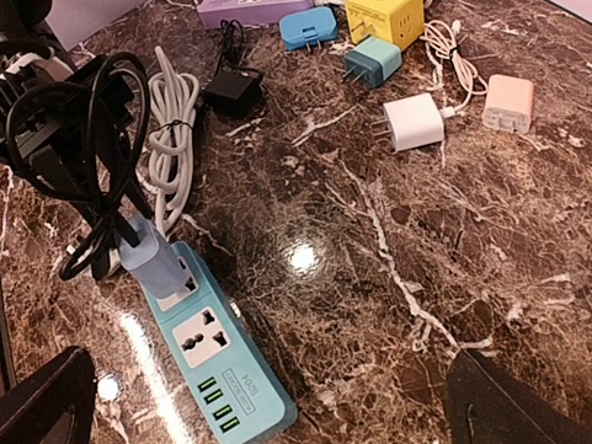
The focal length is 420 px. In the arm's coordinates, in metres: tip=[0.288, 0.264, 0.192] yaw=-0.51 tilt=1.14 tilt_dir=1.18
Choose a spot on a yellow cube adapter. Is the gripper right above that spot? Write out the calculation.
Yellow cube adapter: at (385, 10)
Spot straight below the gripper: (350, 421)
Error right in the image ≈ 0.080 m
Error up in the image ≈ 0.332 m
Image right, in the arm's axes = (cos(yaw), sin(yaw)) = (cos(-0.51), sin(-0.51)) = (0.873, -0.488)
Image up, in the arm's axes = (-sin(yaw), cos(yaw)) = (0.488, 0.873)
Move = error right × image right + error up × image up = 0.080 × (0.873, -0.488) + 0.332 × (0.488, 0.873) = (0.232, 0.251) m
Goal = tip + move = (0.288, 0.264) + (0.232, 0.251) = (0.520, 0.515) m
Length of the move = √(0.232² + 0.251²) = 0.342 m
Lined up (within 0.02 m)? 0.342 ≥ 0.02, so no
